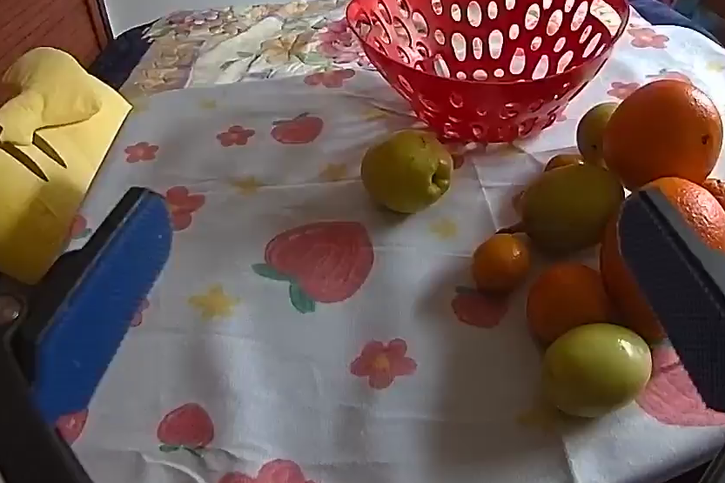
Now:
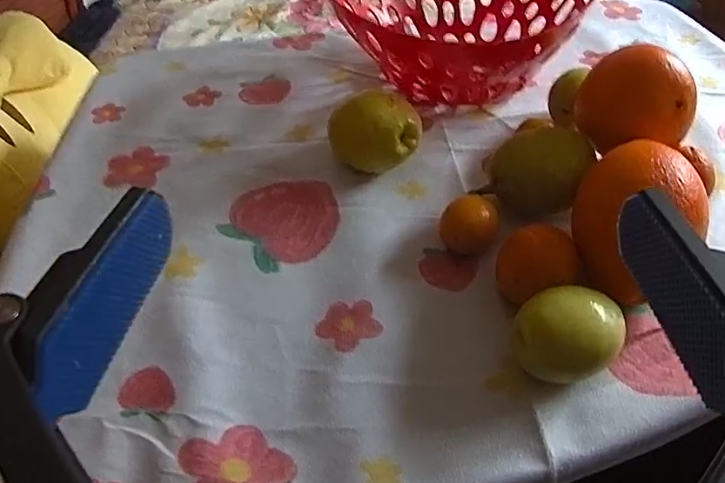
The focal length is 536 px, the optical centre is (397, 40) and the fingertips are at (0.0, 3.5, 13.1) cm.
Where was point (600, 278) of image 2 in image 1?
[628, 314]
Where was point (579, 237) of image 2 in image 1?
[607, 274]
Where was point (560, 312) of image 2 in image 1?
[588, 348]
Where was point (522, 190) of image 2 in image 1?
[552, 228]
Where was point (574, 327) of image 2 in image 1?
[601, 362]
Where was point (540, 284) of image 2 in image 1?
[571, 321]
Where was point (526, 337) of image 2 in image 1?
[555, 372]
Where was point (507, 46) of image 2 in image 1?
[536, 83]
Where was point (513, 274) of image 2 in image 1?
[544, 312]
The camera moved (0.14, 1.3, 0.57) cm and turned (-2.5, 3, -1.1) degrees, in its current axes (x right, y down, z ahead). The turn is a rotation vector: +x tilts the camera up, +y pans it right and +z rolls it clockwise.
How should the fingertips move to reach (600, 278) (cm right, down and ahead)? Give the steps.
In image 1: (628, 314)
Lens distortion: too large to triangulate
Depth by eye ≈ 24.2 cm
Right of the camera ≈ 10.4 cm
Down from the camera ≈ 12.2 cm
Offset = (right, down, depth) − fingertips = (10.4, 12.2, 24.2) − (0.0, 3.5, 13.1) = (10.4, 8.7, 11.1) cm
Between the fingers? no
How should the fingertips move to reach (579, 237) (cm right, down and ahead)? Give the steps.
In image 1: (607, 274)
Lens distortion: too large to triangulate
Depth by eye ≈ 25.7 cm
Right of the camera ≈ 9.5 cm
Down from the camera ≈ 10.4 cm
Offset = (right, down, depth) − fingertips = (9.5, 10.4, 25.7) − (0.0, 3.5, 13.1) = (9.5, 6.9, 12.6) cm
Between the fingers? no
